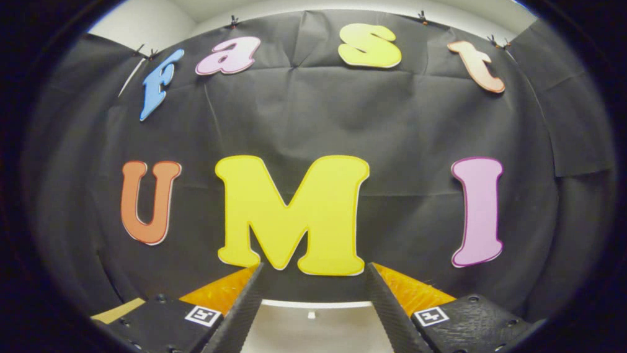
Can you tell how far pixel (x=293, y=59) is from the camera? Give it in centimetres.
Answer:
48.6 cm.
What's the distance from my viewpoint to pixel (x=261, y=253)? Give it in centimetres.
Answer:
40.5 cm.
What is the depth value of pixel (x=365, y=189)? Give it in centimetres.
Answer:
40.3 cm.
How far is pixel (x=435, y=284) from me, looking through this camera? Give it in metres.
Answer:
0.338 m.
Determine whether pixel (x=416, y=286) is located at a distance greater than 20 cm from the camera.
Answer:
No.
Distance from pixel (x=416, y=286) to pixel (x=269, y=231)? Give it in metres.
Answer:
0.355 m.
